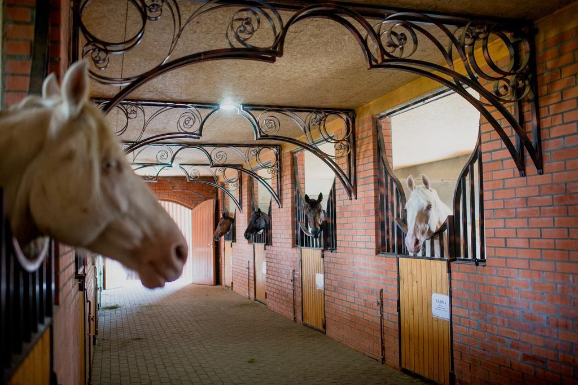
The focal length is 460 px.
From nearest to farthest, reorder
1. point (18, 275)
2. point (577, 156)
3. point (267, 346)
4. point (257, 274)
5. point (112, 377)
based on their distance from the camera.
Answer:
point (18, 275) → point (577, 156) → point (112, 377) → point (267, 346) → point (257, 274)

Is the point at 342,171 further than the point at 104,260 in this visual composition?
Yes

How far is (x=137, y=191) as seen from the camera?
1.28m

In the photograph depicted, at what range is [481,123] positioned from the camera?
3.82 metres

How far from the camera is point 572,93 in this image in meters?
3.01

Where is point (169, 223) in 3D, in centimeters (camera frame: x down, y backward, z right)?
(9, -133, -35)

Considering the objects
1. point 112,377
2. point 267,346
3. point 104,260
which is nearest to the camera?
point 104,260

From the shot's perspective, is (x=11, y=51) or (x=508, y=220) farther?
(x=508, y=220)

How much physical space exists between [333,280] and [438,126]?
2.76 metres

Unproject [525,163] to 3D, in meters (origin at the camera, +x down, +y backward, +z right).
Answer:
(-0.21, -3.33, 1.72)

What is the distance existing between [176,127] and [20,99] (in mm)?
5141

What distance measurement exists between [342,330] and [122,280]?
12392 millimetres

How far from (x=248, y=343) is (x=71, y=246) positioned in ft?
18.0

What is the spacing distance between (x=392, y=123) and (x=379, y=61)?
138 inches

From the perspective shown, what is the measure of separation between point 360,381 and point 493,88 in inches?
119

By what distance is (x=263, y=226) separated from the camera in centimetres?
944

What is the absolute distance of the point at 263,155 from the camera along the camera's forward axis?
9945mm

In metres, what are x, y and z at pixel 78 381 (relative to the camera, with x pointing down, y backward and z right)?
(1.33, -3.21, -1.47)

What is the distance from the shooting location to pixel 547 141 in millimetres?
3180

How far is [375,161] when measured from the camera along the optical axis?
5449mm

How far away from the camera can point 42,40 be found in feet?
5.99

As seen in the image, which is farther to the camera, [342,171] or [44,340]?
[342,171]

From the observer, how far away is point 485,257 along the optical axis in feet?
12.4
